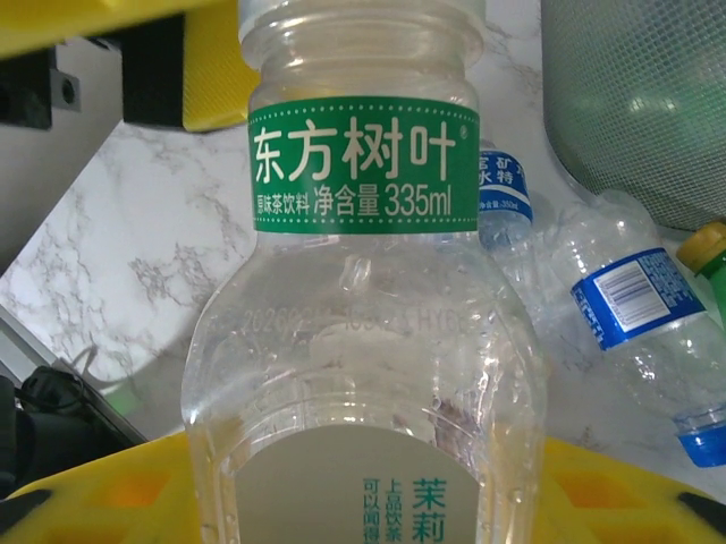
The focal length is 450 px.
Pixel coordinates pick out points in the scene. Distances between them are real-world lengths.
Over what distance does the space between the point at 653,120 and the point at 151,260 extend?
1.381ft

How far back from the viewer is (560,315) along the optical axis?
0.303 m

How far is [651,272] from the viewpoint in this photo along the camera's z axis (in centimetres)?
24.2

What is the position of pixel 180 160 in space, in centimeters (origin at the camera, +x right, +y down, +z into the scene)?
(-19.6, -12.5, 47.9)

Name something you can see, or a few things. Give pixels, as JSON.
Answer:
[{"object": "green label band", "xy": [363, 167]}]

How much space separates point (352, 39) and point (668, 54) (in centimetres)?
17.1

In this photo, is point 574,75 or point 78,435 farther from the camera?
point 78,435

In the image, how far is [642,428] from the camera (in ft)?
0.871

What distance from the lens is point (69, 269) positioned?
0.471 meters

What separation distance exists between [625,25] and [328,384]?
0.203 meters

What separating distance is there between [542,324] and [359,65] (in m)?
0.268

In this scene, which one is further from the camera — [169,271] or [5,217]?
[5,217]

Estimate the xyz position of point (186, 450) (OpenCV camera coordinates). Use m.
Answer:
(-0.030, 0.030, 0.077)

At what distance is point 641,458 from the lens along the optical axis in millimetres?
260

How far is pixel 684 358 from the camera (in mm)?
232

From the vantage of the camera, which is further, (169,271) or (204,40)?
(169,271)

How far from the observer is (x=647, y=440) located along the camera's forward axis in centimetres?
26.3

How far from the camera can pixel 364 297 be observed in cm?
7.5
